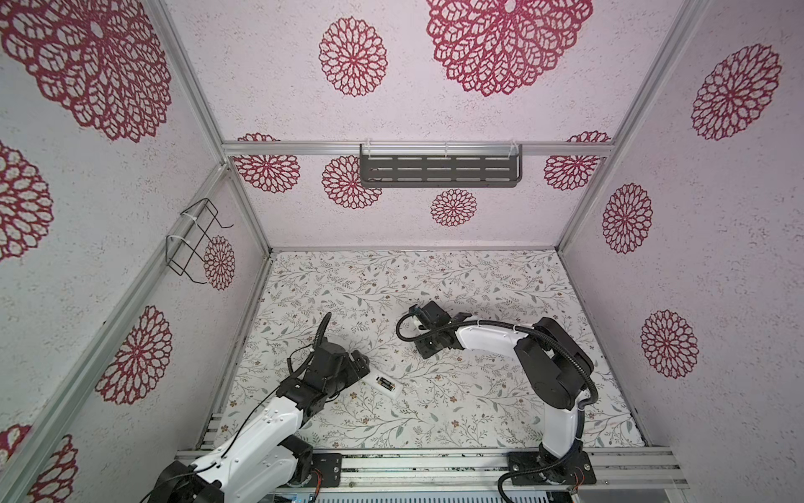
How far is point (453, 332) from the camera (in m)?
0.690
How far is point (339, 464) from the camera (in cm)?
75.8
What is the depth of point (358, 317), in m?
1.039
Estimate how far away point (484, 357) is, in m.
0.945
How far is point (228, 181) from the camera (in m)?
1.003
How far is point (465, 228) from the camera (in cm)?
122.6
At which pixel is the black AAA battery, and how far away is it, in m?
(385, 383), 0.877 m
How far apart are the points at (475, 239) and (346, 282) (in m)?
0.547
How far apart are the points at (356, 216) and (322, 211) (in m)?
0.127
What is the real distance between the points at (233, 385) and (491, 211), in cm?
102.5
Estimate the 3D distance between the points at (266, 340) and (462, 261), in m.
0.742
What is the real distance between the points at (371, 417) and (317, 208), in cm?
72.9
